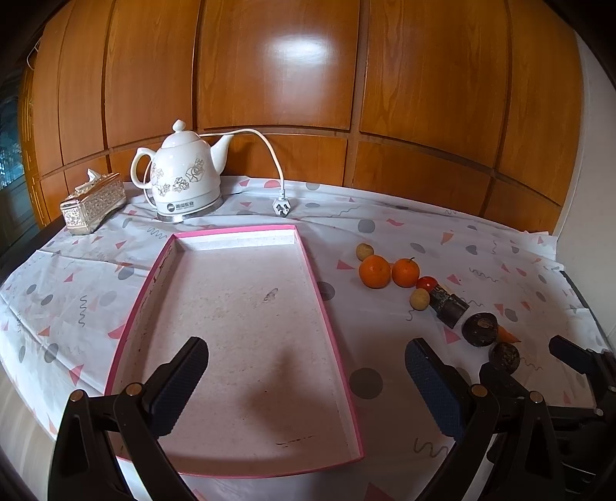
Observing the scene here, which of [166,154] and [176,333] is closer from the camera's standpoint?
[176,333]

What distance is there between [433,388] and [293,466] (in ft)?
0.382

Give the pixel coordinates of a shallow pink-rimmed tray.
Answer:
(305,268)

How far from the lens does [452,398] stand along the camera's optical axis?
6.1 centimetres

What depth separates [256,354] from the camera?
0.197m

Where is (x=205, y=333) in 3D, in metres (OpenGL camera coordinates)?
(-0.098, -0.063, -0.210)

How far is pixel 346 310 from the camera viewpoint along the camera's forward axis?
252mm

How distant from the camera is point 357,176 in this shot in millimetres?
509

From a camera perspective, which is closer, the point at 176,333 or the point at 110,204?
the point at 176,333

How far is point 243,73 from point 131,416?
589 millimetres

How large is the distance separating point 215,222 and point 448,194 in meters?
0.534

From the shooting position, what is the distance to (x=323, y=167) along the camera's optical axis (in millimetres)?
506

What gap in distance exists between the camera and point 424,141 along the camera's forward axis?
431 mm

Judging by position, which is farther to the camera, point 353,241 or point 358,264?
point 353,241

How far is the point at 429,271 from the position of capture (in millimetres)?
333

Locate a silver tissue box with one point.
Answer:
(92, 204)

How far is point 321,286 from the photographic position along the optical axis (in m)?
0.279

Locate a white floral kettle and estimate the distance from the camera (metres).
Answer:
(185, 181), 0.371 metres

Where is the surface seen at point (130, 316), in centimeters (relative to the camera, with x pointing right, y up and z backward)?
(-16.9, -4.6, -17.9)

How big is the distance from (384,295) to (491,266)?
11.31 inches
